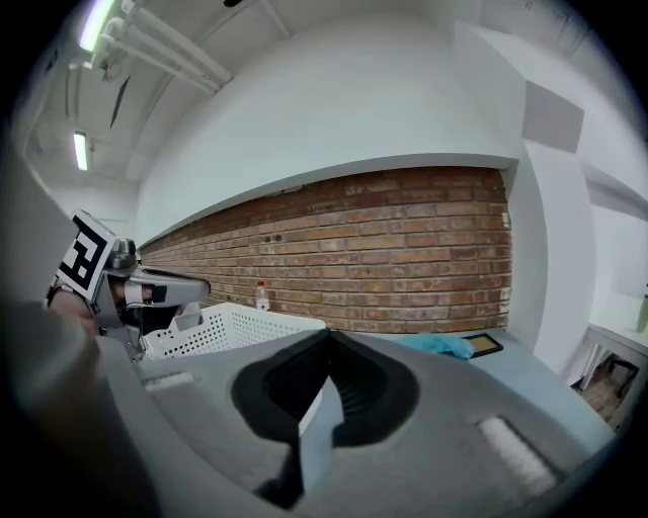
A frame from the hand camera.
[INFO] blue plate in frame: no
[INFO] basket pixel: 234,329
